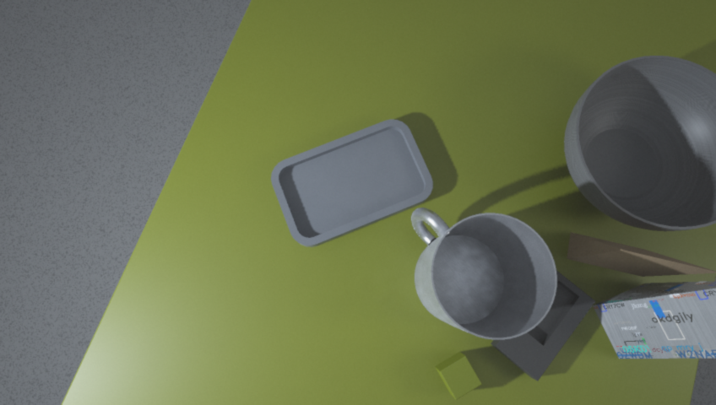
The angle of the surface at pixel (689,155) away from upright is 47°.
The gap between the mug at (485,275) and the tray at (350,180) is 22 mm.
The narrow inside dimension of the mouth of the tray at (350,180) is 72 mm.
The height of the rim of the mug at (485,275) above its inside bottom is 102 mm.
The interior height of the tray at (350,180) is 8 mm.
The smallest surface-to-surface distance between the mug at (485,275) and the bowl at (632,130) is 77 mm.
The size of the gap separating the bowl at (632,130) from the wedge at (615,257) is 18 mm.
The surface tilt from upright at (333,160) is 90°.
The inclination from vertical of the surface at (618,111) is 52°.
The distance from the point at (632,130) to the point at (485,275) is 204 mm.
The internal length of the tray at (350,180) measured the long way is 126 mm.
